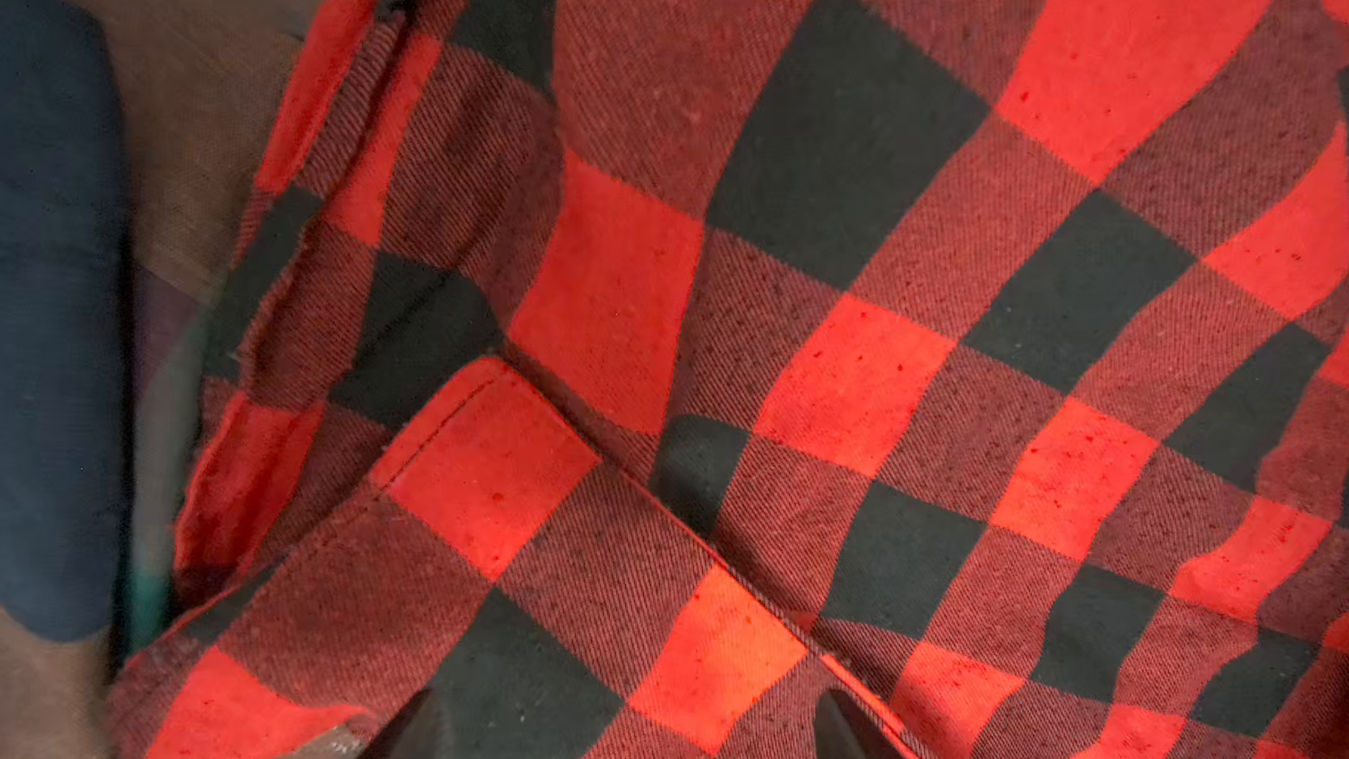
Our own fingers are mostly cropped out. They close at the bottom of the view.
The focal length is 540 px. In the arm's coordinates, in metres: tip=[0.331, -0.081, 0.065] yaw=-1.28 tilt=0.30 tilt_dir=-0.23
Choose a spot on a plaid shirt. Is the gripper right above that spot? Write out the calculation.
Plaid shirt: at (810, 318)
Where the gripper would land: (610, 637)
Gap right in the picture ≈ 0.041 m
Gap up in the picture ≈ 0.063 m
Picture right, in the arm's axes = (cos(yaw), sin(yaw)) = (cos(-1.28), sin(-1.28)) = (0.287, -0.958)
Picture up, in the arm's axes = (-sin(yaw), cos(yaw)) = (0.958, 0.287)
Move = gap right × picture right + gap up × picture up = 0.041 × (0.287, -0.958) + 0.063 × (0.958, 0.287) = (0.072, -0.021) m
Goal = tip + move = (0.331, -0.081) + (0.072, -0.021) = (0.403, -0.102) m
Distance to move = √(0.072² + (-0.021)²) = 0.075 m
Lined up (within 0.02 m)? 0.075 ≥ 0.02, so no
